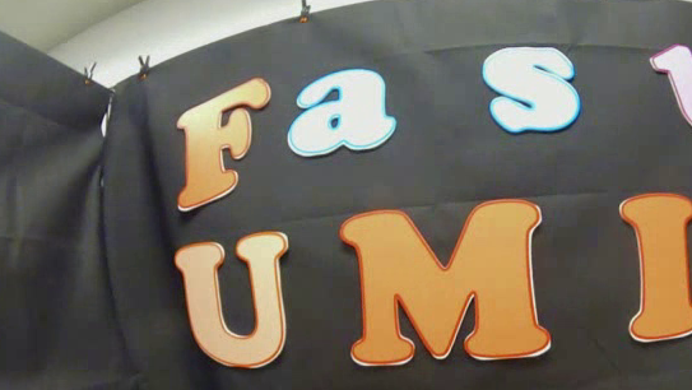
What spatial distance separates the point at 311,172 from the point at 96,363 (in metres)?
0.771

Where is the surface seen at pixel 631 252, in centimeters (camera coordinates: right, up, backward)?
(50.5, -9.3, -59.3)

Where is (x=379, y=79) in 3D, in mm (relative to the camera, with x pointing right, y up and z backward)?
(66, 305, -911)

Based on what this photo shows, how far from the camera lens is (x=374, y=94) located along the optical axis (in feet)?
2.947

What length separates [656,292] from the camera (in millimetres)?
546

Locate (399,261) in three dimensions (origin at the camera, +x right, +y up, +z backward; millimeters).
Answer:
(97, -138, -730)

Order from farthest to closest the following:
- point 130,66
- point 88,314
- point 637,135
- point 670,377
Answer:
point 130,66 > point 88,314 > point 637,135 > point 670,377

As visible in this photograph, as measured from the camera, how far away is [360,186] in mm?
825

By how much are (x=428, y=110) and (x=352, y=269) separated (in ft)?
1.324

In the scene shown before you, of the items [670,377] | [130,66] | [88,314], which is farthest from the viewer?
[130,66]

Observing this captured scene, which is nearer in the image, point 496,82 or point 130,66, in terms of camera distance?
point 496,82

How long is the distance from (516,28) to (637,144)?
40.8 cm

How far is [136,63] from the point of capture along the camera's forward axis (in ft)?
4.359

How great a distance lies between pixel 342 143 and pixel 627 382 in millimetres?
786

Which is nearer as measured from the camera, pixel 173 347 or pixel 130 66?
pixel 173 347

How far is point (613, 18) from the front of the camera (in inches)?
30.09

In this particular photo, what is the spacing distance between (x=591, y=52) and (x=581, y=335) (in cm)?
69.4

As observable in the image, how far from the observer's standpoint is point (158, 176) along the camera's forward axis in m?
1.096

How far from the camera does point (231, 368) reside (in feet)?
2.799

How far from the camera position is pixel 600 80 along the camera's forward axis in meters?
0.723

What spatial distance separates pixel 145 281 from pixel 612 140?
1.187 m

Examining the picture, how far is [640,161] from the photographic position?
2.100 ft
